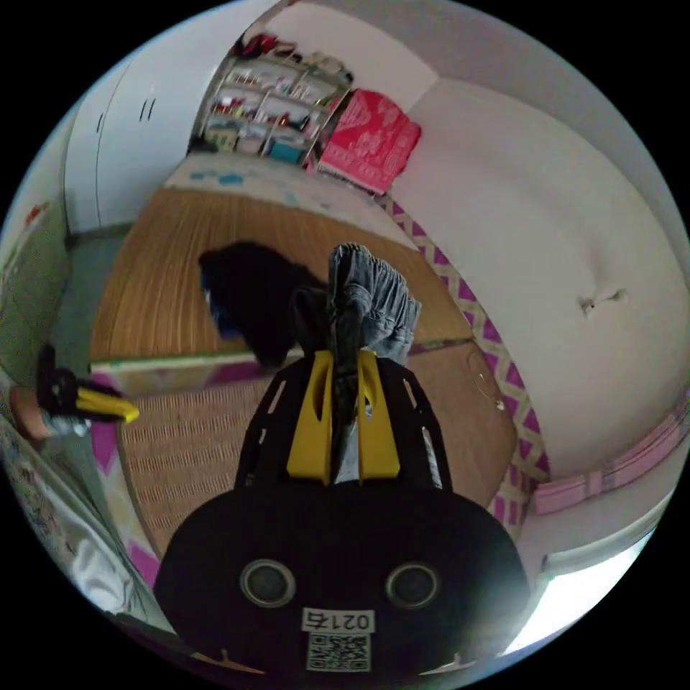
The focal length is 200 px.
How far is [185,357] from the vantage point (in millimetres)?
428

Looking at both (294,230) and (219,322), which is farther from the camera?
(294,230)

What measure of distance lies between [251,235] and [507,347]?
6.670ft

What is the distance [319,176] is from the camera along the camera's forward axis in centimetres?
181.7

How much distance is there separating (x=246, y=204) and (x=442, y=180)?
2.075m

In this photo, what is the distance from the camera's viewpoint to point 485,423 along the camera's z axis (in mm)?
1059

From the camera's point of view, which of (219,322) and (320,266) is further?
(320,266)

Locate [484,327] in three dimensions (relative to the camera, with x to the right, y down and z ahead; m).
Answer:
(1.250, -0.223, 1.625)

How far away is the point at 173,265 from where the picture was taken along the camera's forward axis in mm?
483

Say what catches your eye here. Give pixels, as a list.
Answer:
- gray pants [367,302]

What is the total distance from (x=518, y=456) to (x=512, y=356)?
0.848 meters

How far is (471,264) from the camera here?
163.8cm

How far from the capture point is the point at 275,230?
34.07 inches

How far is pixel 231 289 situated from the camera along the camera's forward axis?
21.29 inches

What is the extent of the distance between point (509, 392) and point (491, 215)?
1.641 m

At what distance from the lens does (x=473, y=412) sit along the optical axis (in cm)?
102.9

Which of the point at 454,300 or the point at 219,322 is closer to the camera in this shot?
the point at 219,322

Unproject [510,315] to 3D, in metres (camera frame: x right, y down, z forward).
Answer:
(1.418, -0.319, 1.438)
